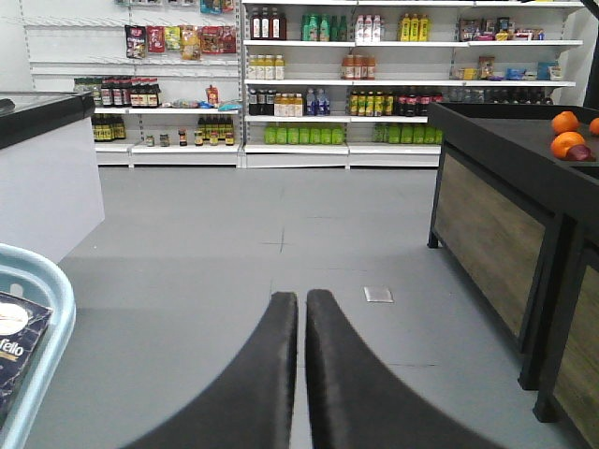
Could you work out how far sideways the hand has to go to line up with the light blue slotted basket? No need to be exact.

Left: 0.18 m

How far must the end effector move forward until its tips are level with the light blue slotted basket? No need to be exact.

~0.19 m

